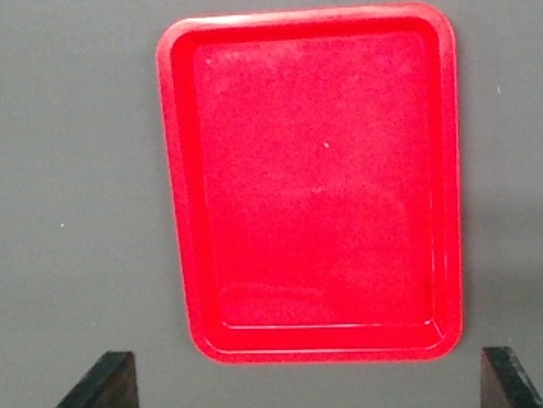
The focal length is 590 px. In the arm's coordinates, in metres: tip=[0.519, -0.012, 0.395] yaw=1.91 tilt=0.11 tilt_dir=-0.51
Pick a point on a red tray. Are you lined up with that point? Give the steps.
Red tray: pixel (311, 121)
Going straight down, the gripper lands at: (374, 161)
Gap right in the picture ≈ -0.060 m
Gap up in the picture ≈ 0.038 m
Picture right, in the arm's axes = (cos(yaw), sin(yaw)) = (cos(1.91), sin(1.91)) = (-0.333, 0.943)
Picture up, in the arm's axes = (-sin(yaw), cos(yaw)) = (-0.943, -0.333)
Move = gap right × picture right + gap up × picture up = -0.060 × (-0.333, 0.943) + 0.038 × (-0.943, -0.333) = (-0.016, -0.069) m
Goal = tip + move = (0.519, -0.012) + (-0.016, -0.069) = (0.503, -0.081) m
Distance to move = √((-0.016)² + (-0.069)²) = 0.071 m
Lined up (within 0.02 m)? 0.071 ≥ 0.02, so no
